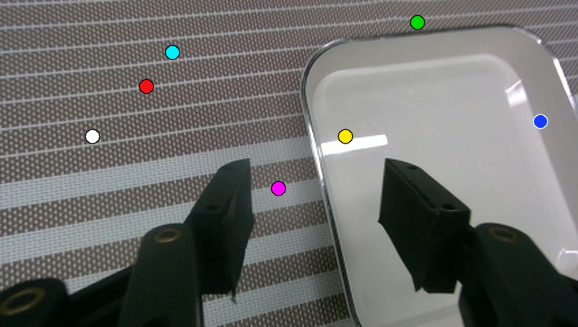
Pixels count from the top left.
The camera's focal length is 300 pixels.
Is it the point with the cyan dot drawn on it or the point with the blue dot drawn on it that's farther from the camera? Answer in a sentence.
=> Of the point with the cyan dot drawn on it and the point with the blue dot drawn on it, the camera is farther from the point with the blue dot drawn on it.
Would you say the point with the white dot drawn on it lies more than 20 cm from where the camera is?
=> no
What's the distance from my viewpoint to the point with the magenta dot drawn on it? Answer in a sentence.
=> Along the camera's viewing axis, the point with the magenta dot drawn on it is 14.6 cm out.
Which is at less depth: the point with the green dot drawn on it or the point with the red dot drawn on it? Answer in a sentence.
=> Between the point with the green dot drawn on it and the point with the red dot drawn on it, the one that comes first in depth is the point with the red dot drawn on it.
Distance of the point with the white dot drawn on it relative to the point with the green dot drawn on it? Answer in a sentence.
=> Between the point with the green dot drawn on it and the point with the white dot drawn on it, the distance is 19.1 cm.
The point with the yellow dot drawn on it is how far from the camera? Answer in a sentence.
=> From the lens, the point with the yellow dot drawn on it is about 15.6 cm away.
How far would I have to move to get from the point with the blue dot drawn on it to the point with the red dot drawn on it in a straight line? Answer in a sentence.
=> Between the point with the blue dot drawn on it and the point with the red dot drawn on it, the distance is 22.4 cm.
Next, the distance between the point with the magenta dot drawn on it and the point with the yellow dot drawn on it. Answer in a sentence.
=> The point with the magenta dot drawn on it and the point with the yellow dot drawn on it are 4.5 cm apart.
